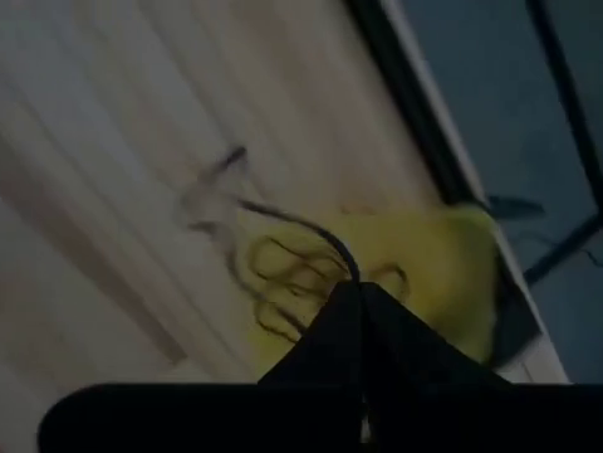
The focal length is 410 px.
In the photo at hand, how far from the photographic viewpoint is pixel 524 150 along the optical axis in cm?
135.2

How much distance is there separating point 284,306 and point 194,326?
70 mm

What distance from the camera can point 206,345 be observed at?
316 mm

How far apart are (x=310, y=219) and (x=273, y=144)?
65mm

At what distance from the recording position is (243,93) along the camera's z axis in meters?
0.295

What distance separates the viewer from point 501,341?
36.8 cm

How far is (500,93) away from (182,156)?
1.300 metres

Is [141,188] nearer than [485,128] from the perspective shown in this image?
Yes

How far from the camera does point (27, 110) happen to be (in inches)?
10.36

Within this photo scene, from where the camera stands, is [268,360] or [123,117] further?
[268,360]

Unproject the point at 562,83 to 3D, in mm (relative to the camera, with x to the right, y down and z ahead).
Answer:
(895, -490, 1352)

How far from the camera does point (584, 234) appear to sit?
147.5cm

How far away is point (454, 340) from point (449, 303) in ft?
0.120

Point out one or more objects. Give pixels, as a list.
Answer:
- dark rubber band (292, 239)

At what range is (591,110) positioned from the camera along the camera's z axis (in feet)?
4.591

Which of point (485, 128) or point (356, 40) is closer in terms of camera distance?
point (356, 40)

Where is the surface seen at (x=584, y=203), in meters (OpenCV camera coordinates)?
(1.050, -0.086, 1.453)

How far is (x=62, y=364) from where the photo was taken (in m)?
0.290
